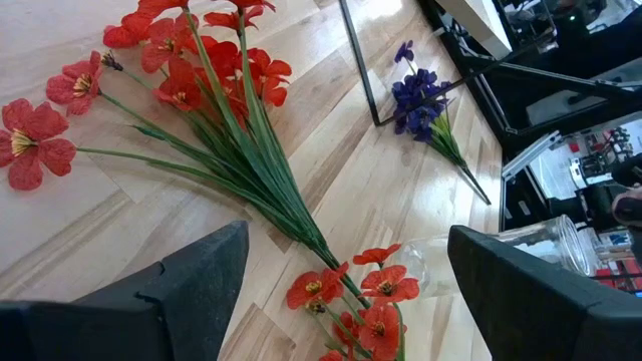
The remaining forward travel before the fingers are even with the dark red flower located at (72, 86) is 7.2 cm.
Measured against the claw, the dark red flower located at (72, 86) lies left.
Aiming the end effector at the dark red flower located at (72, 86) requires, in the camera image, a move up.
